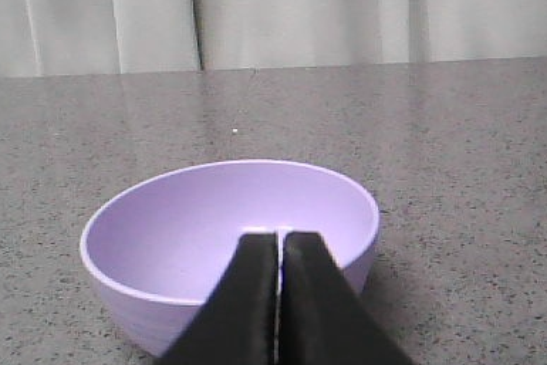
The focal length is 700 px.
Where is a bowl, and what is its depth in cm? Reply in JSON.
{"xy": [185, 229], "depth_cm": 36.4}
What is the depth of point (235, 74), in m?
0.77
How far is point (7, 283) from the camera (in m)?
0.39
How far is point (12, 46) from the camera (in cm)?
82.1
